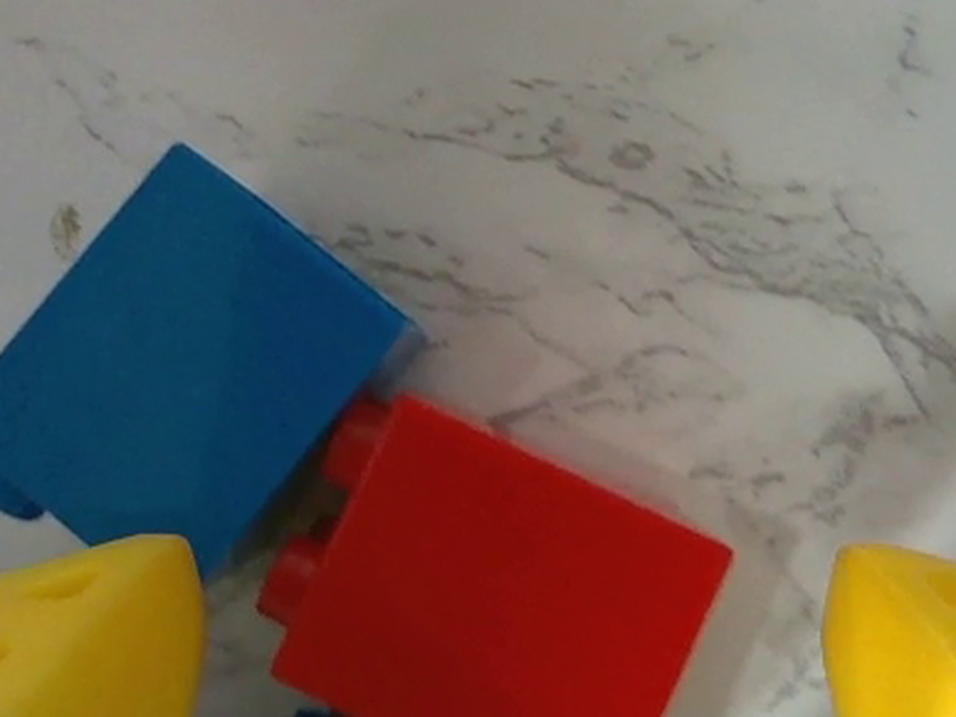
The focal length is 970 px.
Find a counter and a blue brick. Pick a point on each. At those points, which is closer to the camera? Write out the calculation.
Counter: pixel (781, 194), depth ≈ 13.3 cm
Blue brick: pixel (174, 352), depth ≈ 10.1 cm
Compare the depths: 10.1 < 13.3
Closer to the camera: blue brick
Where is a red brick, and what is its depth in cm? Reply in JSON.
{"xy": [505, 602], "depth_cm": 9.8}
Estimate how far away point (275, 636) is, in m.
0.13
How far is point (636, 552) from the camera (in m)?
0.10
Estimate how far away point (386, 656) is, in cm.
9.8
